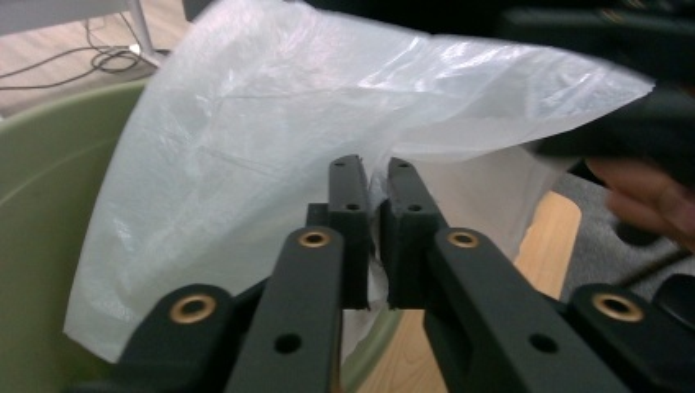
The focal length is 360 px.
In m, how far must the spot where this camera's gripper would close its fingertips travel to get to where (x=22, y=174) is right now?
0.194

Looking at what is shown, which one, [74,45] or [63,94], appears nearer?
[63,94]

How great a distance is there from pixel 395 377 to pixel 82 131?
29.1 centimetres

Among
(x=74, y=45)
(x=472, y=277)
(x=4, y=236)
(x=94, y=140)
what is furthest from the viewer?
(x=74, y=45)

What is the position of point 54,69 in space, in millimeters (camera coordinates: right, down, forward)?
(-1433, -623, 1729)

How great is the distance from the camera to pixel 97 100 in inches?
8.19

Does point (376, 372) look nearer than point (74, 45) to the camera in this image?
Yes

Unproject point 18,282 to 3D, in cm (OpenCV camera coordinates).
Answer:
(-17.3, 4.5, 18.6)

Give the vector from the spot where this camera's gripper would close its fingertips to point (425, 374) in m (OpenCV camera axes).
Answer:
(0.063, 0.158, 0.198)

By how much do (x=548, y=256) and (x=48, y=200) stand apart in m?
0.461

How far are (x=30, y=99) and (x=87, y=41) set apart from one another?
1.943ft

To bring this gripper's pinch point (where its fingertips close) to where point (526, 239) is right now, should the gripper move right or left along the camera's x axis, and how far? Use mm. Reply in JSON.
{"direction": "right", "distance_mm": 212}

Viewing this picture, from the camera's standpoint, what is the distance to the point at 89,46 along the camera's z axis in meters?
1.915

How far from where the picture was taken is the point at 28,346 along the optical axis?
0.186m

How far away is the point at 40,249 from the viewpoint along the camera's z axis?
0.652ft

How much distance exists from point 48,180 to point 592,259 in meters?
1.537

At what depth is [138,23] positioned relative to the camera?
1751mm

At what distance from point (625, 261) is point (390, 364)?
1390mm

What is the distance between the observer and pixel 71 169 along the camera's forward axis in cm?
21.0

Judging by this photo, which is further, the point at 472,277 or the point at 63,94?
the point at 63,94

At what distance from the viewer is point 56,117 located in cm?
19.6

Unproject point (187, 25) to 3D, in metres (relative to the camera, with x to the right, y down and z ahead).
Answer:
(-1.023, -1.099, 2.263)

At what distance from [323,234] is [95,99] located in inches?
7.99

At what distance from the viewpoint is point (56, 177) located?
204mm

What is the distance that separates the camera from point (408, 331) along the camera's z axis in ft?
1.087

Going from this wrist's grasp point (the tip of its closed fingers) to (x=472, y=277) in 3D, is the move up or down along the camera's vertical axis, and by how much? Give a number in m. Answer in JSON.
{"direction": "down", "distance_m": 0.019}

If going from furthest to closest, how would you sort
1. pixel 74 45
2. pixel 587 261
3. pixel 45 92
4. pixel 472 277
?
1. pixel 74 45
2. pixel 45 92
3. pixel 587 261
4. pixel 472 277
